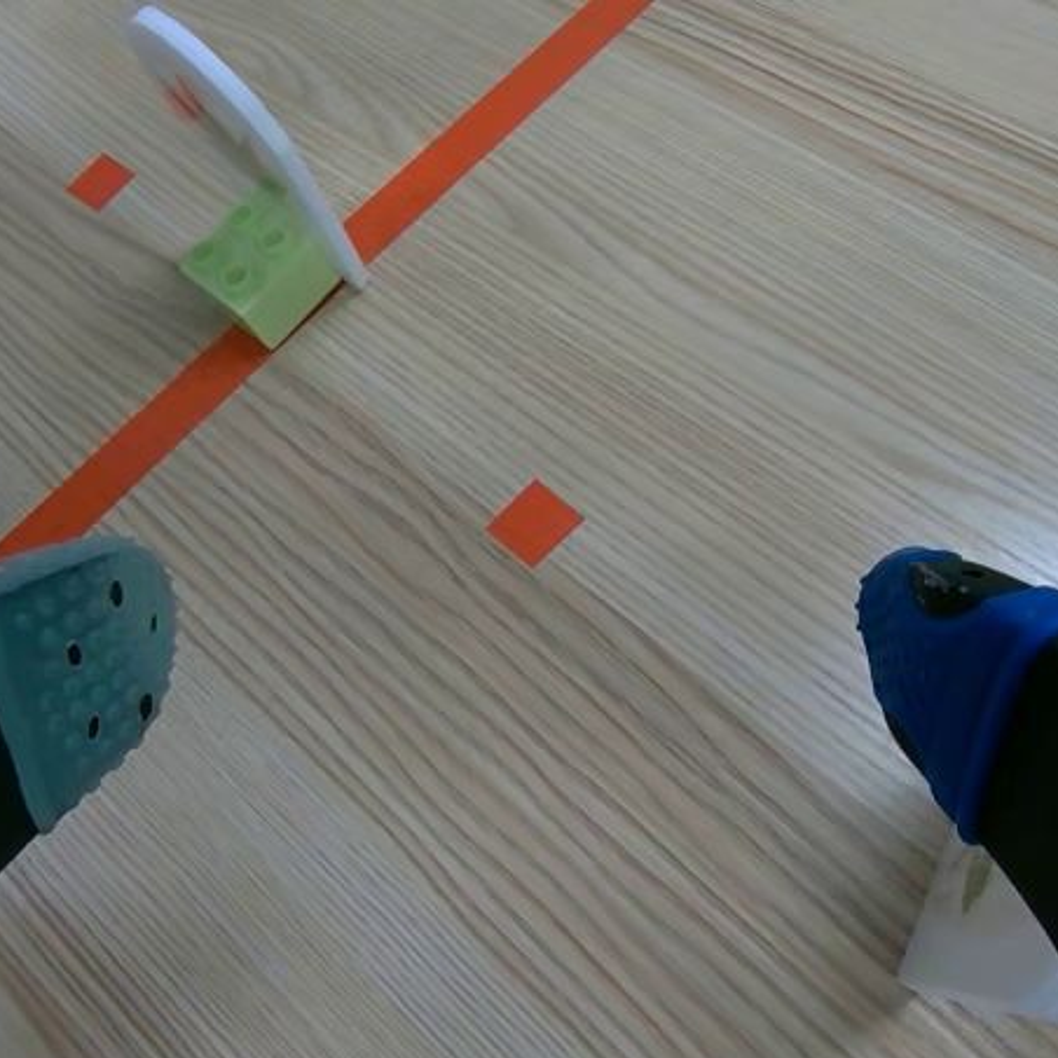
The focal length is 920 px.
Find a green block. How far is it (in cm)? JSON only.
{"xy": [263, 263], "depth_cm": 27.1}
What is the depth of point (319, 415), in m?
0.276
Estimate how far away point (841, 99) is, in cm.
29.6
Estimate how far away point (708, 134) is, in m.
0.298
